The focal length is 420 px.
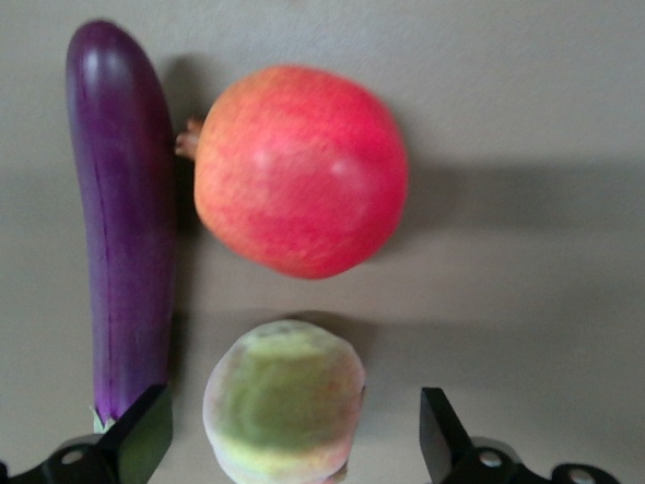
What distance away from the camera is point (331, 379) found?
0.168 m

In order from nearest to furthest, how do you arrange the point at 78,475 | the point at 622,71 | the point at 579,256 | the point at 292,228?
1. the point at 78,475
2. the point at 292,228
3. the point at 622,71
4. the point at 579,256

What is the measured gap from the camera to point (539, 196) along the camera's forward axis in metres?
0.182

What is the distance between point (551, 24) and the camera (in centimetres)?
16.3

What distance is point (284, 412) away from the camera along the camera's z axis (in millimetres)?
161

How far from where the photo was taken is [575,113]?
0.170m

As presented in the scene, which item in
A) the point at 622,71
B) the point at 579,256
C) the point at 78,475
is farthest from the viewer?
the point at 579,256

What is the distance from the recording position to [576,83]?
167 millimetres

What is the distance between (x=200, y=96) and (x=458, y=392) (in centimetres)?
19.4

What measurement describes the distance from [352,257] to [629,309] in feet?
0.457

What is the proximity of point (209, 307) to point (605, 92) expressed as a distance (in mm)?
206

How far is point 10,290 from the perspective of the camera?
0.245 metres

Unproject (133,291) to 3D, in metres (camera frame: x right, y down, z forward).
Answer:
(-0.085, 0.022, 0.191)

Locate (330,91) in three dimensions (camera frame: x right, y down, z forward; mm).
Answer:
(3, -47, 132)

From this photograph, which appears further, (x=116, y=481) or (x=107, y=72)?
(x=107, y=72)

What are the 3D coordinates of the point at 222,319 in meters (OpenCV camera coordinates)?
(-0.053, 0.042, 0.227)

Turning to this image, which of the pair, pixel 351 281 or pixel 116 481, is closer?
pixel 116 481

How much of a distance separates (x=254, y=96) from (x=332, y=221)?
0.148 ft

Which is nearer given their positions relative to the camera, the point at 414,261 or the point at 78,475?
the point at 78,475

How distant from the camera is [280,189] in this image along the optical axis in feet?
0.422

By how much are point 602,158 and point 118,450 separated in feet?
0.667

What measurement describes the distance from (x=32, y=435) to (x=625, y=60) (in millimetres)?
387

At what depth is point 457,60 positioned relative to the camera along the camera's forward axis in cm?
17.2
